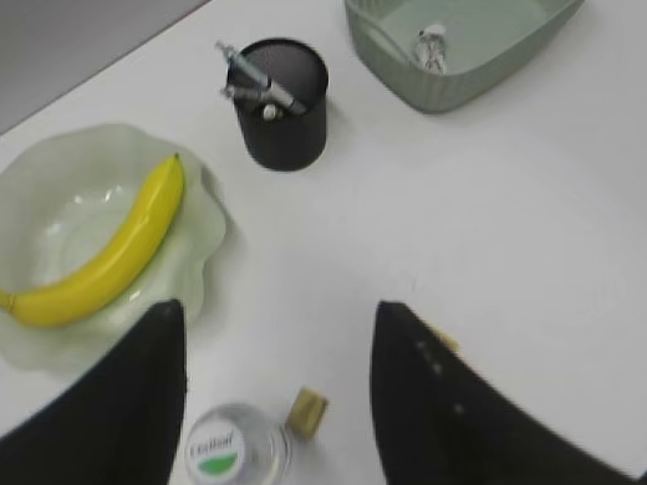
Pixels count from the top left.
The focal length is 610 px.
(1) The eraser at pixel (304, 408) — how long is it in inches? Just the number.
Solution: 1.4
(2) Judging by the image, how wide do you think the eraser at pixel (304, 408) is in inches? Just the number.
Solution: 0.9
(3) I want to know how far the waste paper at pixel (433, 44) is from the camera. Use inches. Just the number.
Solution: 22.5
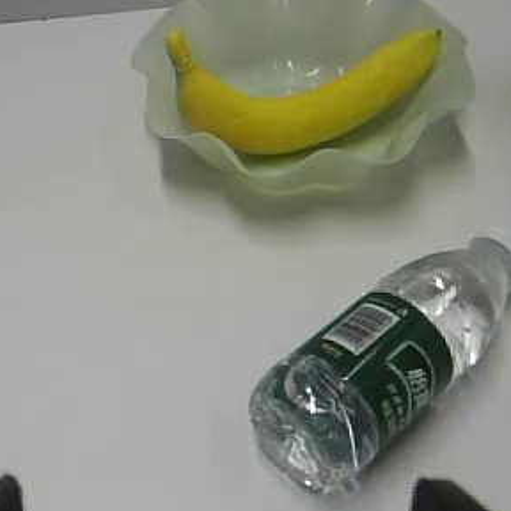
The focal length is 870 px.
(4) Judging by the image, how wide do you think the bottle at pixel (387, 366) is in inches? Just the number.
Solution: 2.3
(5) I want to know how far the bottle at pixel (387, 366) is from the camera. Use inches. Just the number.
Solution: 14.8
